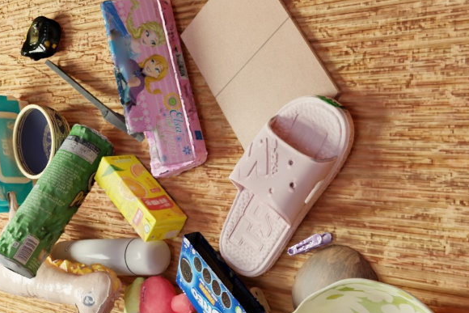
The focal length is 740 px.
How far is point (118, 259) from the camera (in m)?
1.03
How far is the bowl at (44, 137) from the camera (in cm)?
114.5
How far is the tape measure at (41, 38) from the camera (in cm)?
115.5
